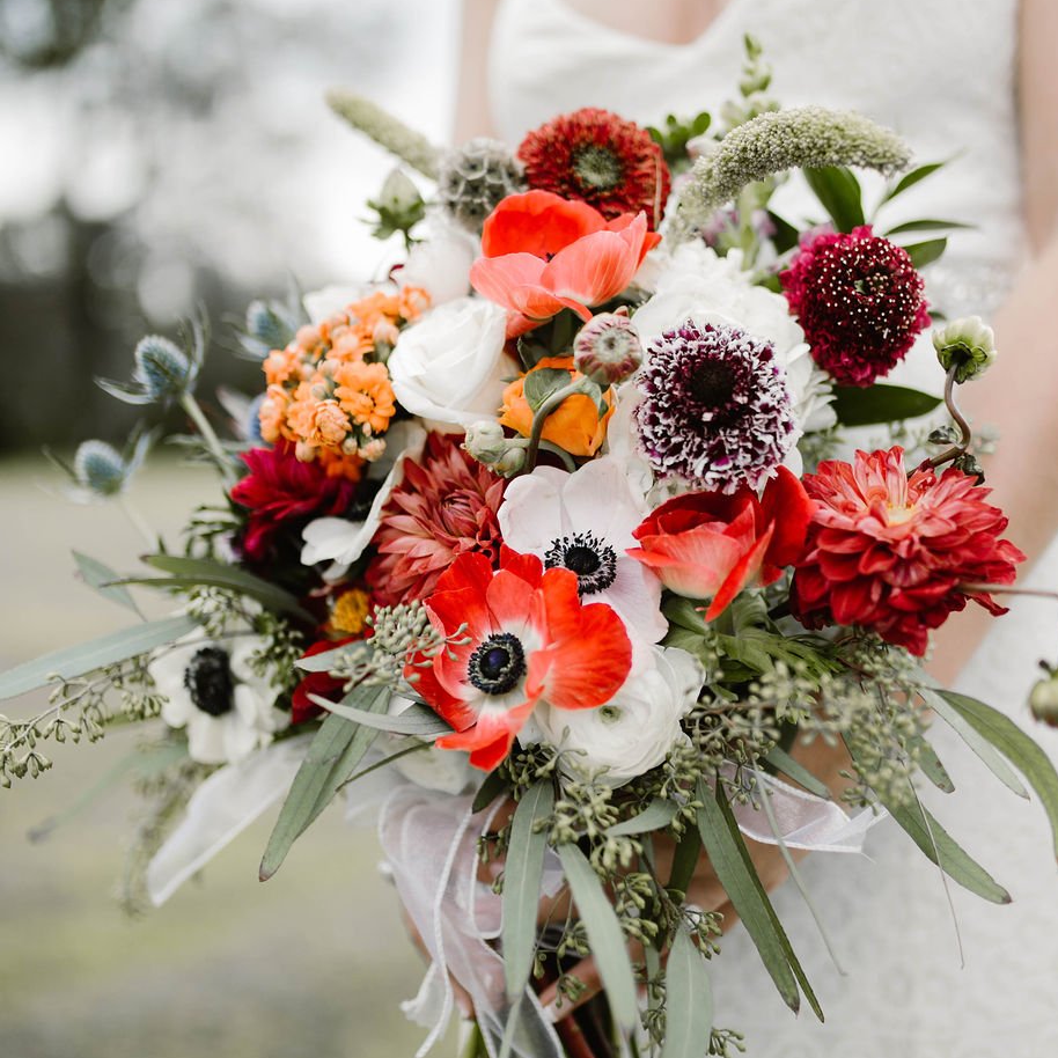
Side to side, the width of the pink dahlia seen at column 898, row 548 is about 95 millimeters.
